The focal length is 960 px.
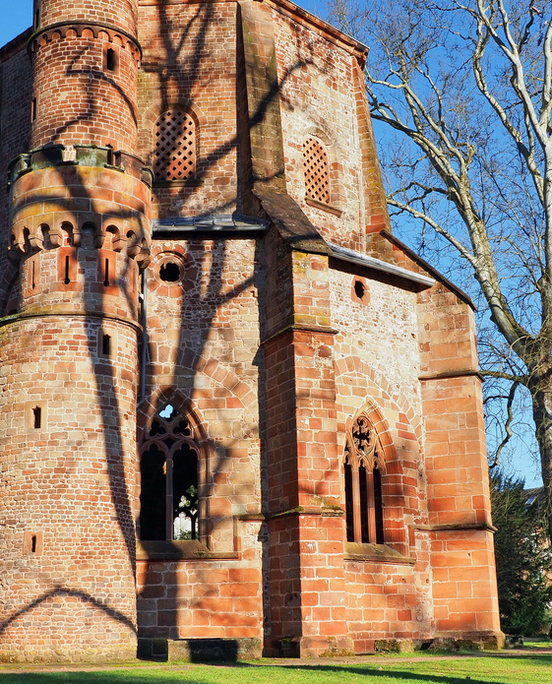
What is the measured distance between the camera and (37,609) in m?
15.3

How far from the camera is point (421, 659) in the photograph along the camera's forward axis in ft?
49.8

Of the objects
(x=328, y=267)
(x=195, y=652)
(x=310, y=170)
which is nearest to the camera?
(x=195, y=652)

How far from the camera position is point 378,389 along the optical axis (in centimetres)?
1952

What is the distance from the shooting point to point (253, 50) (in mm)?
21133

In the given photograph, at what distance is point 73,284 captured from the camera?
16994mm

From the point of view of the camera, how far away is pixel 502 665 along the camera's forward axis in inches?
542

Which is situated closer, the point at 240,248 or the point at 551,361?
the point at 240,248

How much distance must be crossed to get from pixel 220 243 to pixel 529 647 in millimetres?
10076

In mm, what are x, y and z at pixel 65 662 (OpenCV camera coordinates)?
(-3271, 4974, 14902)

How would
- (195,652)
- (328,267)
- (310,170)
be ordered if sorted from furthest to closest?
(310,170) → (328,267) → (195,652)

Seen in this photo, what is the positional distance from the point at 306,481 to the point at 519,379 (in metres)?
8.38

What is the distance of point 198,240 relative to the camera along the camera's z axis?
1910 cm

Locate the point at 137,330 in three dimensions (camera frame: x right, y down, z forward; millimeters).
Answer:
(-2574, -221, 17654)

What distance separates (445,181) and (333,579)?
1370cm

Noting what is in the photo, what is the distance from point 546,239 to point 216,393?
10.4m

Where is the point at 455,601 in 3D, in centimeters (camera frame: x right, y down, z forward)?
(362, 525, 1969)

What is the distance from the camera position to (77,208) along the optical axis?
56.7ft

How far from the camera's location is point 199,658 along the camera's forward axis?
15.2m

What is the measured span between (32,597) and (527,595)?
1661 centimetres

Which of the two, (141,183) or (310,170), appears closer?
(141,183)

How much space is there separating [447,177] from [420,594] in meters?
11.9

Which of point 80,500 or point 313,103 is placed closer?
point 80,500
